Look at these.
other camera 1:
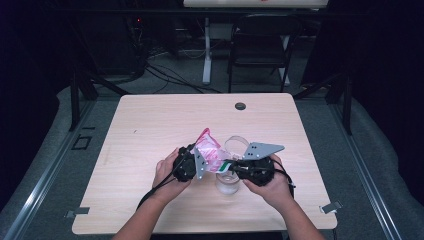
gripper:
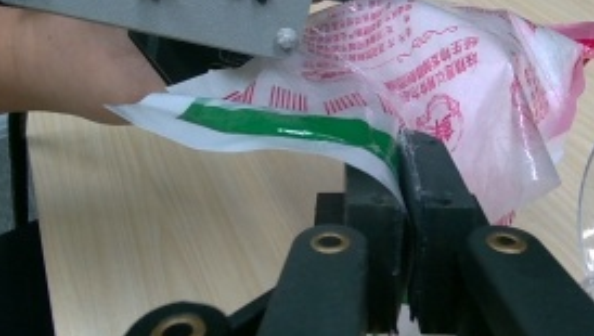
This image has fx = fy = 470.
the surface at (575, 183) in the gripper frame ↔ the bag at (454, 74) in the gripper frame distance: 21.1cm.
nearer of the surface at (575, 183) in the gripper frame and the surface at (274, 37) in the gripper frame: The surface at (274, 37) in the gripper frame.
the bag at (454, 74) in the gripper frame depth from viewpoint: 14.0cm.
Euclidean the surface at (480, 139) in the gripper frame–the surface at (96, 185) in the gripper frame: 27.6cm.
